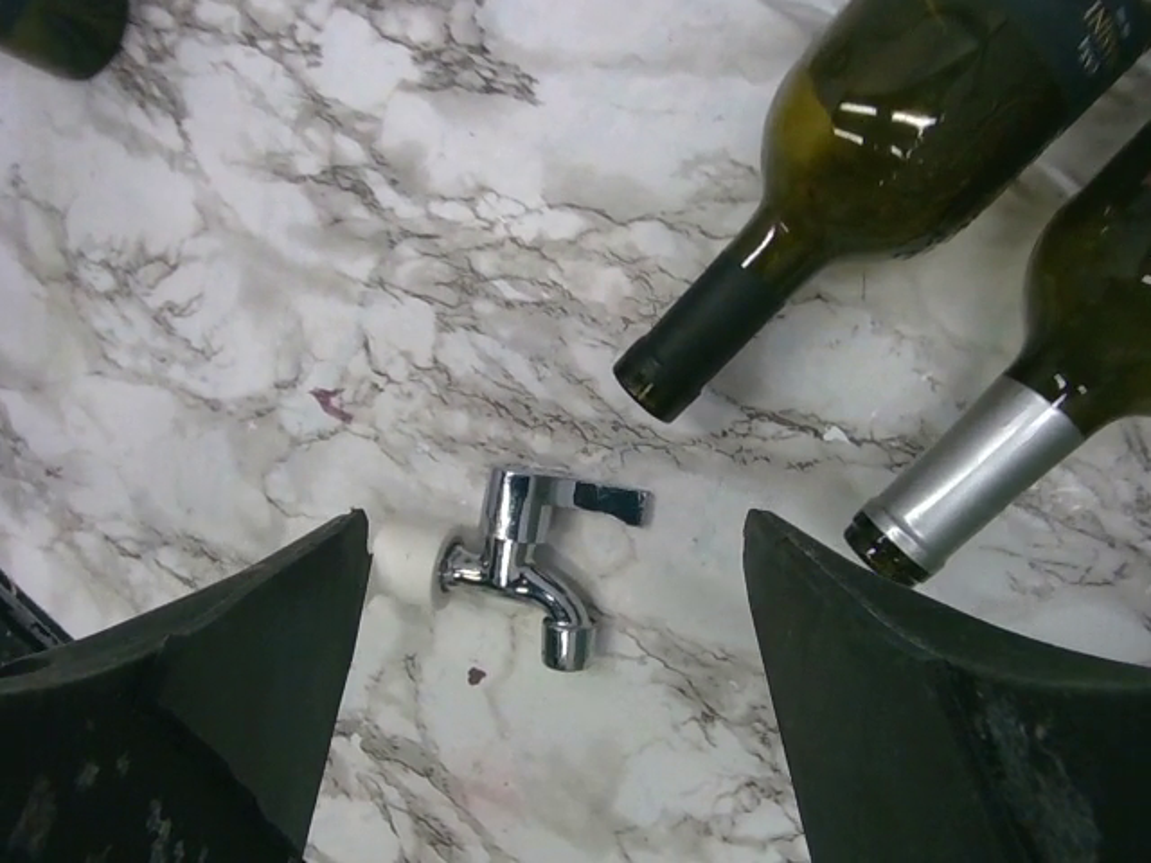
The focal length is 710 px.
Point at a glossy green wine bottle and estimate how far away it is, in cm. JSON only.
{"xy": [921, 103], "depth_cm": 19.4}
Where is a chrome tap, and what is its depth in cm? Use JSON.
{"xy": [522, 498], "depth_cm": 28.2}
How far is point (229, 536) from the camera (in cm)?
36.6
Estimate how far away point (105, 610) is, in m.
0.397
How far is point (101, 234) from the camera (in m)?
0.397
